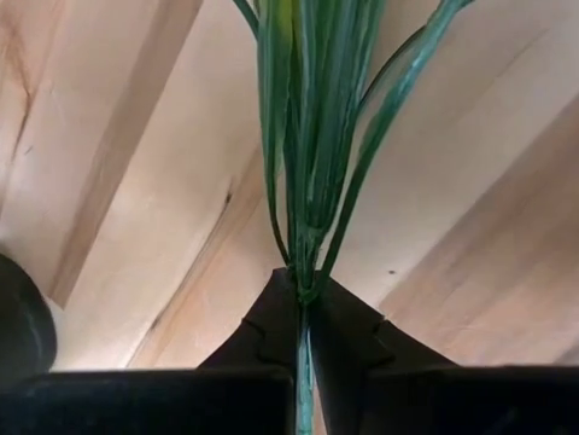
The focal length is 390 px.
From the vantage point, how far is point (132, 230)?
136 mm

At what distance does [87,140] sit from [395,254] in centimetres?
10.9

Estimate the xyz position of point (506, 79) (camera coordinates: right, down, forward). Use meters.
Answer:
(0.050, -0.032, 0.092)

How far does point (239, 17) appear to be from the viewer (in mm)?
106

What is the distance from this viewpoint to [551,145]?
0.302 ft

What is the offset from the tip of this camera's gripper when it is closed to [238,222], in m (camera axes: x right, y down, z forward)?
(-0.021, -0.017, 0.013)

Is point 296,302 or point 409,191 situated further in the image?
point 409,191

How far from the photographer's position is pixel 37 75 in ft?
0.434

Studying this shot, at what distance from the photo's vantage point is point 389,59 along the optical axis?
0.097 metres

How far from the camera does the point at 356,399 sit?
6.3 centimetres

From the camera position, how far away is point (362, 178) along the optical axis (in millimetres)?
106

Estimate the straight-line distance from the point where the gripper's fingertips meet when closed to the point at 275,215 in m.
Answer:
0.021

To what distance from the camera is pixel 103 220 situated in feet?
0.457

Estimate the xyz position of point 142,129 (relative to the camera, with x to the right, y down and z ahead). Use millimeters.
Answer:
(-48, -28, 125)

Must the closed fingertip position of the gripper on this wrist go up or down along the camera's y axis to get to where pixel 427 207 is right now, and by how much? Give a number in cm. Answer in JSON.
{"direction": "up", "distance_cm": 2.1}

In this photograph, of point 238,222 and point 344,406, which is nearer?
point 344,406

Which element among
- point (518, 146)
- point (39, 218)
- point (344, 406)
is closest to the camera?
point (344, 406)

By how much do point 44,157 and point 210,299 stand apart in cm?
8.2

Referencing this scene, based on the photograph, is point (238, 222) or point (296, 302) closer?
point (296, 302)

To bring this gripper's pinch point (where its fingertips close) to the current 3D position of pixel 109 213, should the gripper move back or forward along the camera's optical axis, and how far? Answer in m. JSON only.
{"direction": "forward", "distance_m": 0.028}

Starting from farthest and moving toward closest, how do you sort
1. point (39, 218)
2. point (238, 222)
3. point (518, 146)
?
point (39, 218)
point (238, 222)
point (518, 146)

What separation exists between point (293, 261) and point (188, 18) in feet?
0.248

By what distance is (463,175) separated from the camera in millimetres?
100

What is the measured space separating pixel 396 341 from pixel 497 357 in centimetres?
5.8

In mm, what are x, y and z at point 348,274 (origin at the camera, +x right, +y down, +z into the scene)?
(17, 17, 116)

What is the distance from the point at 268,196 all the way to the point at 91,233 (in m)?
0.076

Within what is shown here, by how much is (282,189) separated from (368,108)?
0.031 meters
